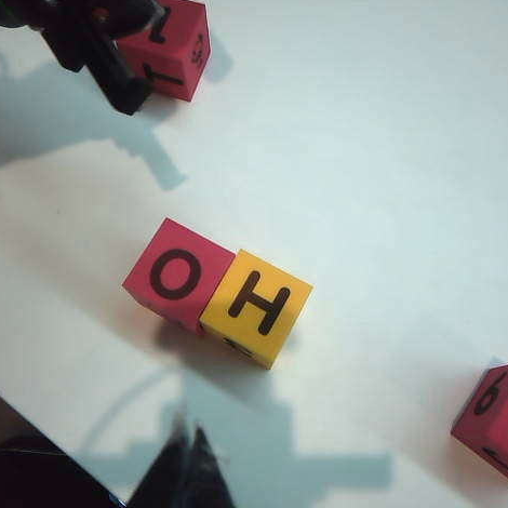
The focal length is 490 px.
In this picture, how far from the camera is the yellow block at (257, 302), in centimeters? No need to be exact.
29 cm
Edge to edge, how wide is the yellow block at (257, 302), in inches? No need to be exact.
2 in
